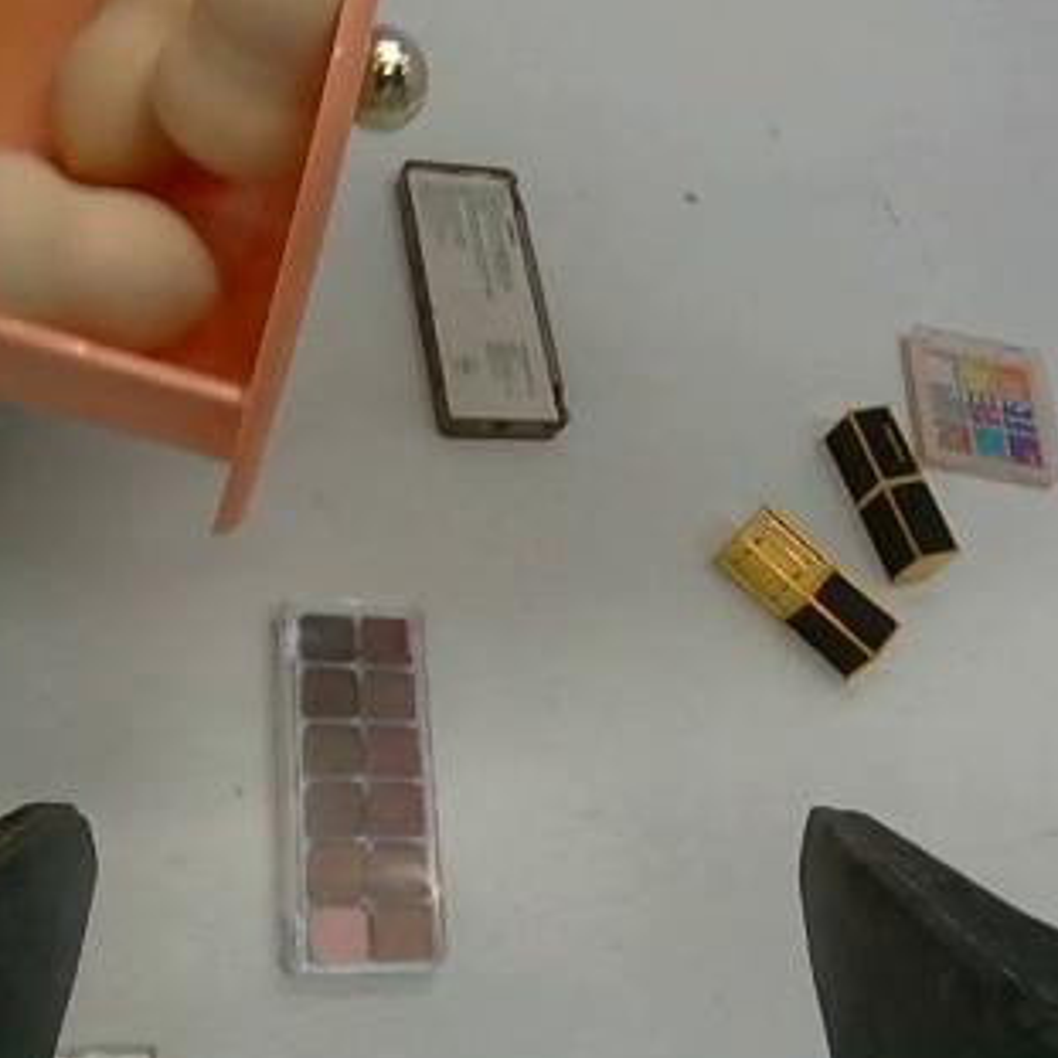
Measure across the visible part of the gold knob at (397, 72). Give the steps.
True size ≈ 2.1 cm
Opposite edges: (385, 132), (405, 35)
Size in the image = √((405 − 385)² + (132 − 35)²) = 99 px
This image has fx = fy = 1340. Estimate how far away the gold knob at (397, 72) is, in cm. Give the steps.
Distance = focal length × true size ÷ size in the image = 1340 × 2.1 ÷ 99 = 28.4 cm
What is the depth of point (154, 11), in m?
0.287
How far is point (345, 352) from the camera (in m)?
0.526
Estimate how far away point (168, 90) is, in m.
0.272
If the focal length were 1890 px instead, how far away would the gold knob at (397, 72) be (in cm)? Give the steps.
Distance = focal length × true size ÷ size in the image = 1890 × 2.1 ÷ 99 = 40.1 cm
